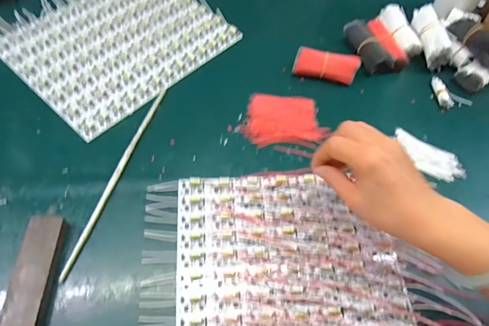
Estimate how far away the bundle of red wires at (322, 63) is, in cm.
49.9
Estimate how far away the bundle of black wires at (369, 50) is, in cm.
51.8
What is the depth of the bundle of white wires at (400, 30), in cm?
53.6
